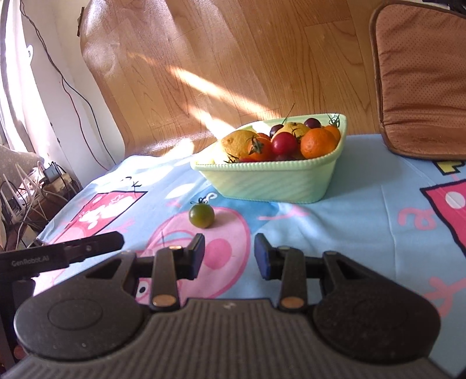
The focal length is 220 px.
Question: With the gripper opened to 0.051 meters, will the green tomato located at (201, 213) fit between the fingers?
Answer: yes

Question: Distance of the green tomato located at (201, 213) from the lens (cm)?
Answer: 22.0

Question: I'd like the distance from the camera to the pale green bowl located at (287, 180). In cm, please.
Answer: 19.2

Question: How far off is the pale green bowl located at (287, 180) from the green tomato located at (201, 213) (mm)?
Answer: 92

